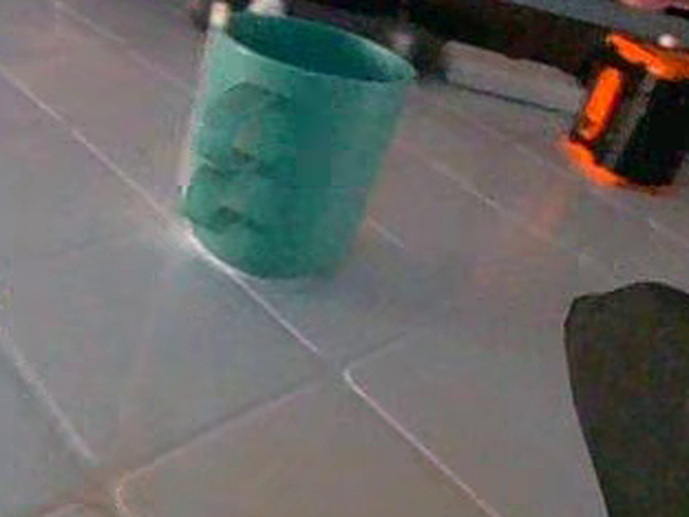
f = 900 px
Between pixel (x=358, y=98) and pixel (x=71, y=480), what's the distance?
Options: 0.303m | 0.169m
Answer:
0.169m
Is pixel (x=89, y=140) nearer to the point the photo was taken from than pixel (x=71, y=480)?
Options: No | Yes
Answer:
No
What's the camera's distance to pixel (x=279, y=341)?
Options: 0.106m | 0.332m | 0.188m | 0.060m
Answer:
0.332m
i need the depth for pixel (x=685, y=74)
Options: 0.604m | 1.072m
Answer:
0.604m
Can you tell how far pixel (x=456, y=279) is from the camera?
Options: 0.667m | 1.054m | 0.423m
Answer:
0.423m
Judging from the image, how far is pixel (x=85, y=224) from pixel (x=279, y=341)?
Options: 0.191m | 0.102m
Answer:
0.102m
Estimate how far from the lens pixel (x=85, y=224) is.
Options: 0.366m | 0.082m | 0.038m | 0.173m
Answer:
0.366m
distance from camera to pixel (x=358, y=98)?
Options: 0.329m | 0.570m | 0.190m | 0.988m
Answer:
0.329m
